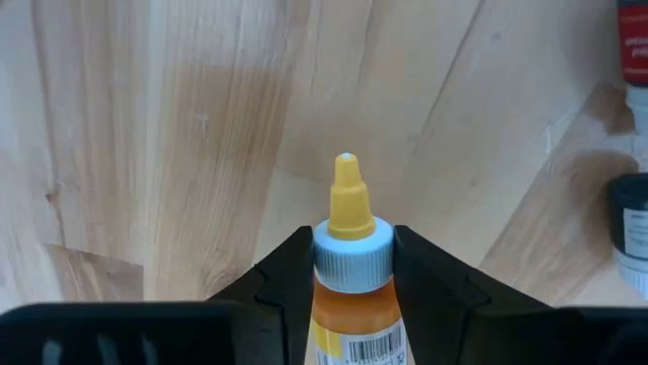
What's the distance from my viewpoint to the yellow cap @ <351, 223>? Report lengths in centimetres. Approx. 10 cm
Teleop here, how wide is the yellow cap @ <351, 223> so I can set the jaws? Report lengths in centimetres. Approx. 1 cm
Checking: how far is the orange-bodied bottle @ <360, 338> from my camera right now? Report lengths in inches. Approx. 4 in
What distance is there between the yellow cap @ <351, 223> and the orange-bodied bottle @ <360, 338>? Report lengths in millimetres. Approx. 37 mm
